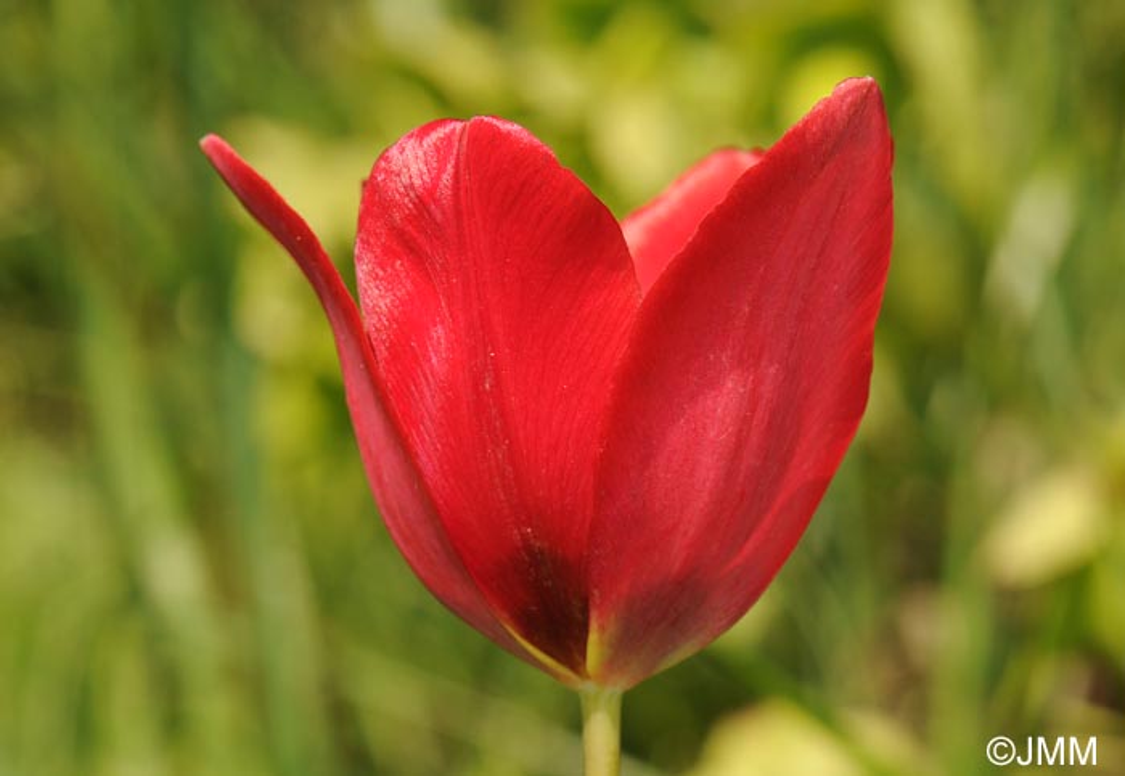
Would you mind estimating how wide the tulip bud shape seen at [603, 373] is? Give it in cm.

4.6

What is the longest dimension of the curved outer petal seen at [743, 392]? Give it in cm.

5.4

